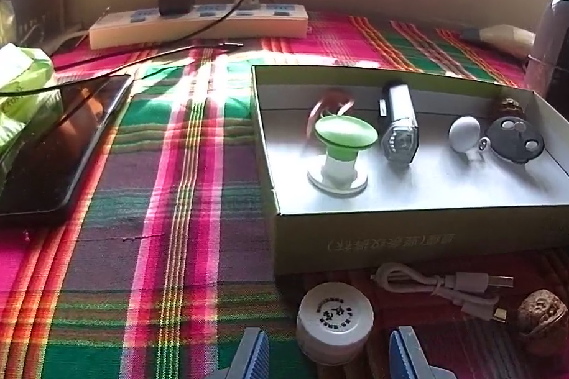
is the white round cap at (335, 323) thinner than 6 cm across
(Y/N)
Y

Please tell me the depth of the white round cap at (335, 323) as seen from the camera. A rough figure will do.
13 cm

